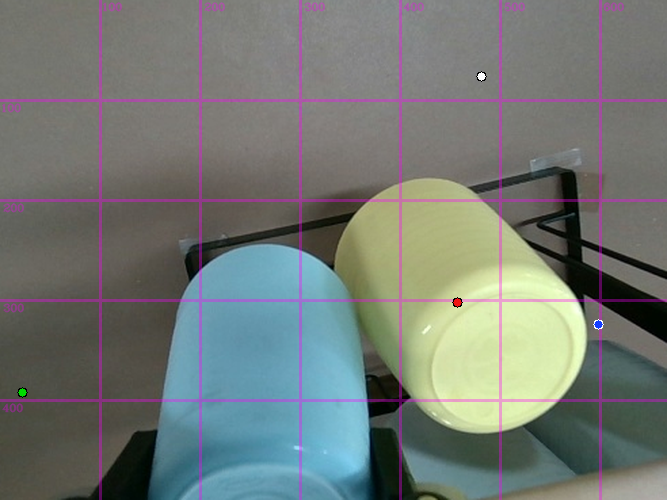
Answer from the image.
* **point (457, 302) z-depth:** 15 cm.
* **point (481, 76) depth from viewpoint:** 30 cm.
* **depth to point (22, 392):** 30 cm.
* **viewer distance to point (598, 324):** 35 cm.
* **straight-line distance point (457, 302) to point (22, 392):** 28 cm.
